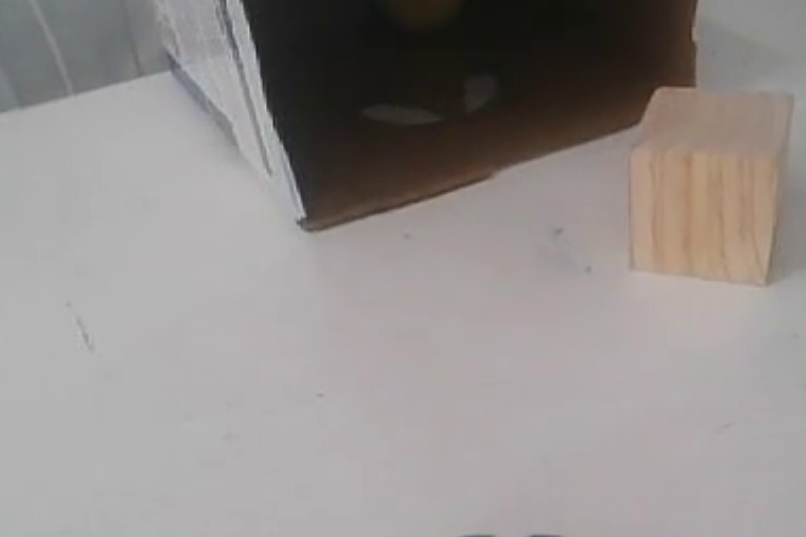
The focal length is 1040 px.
**Does the cube @ <711, 155> fit in 12 cm of space side to side?**
yes

**What depth would a depth sensor at the camera report for the cube @ <711, 155>?**
41.4 cm

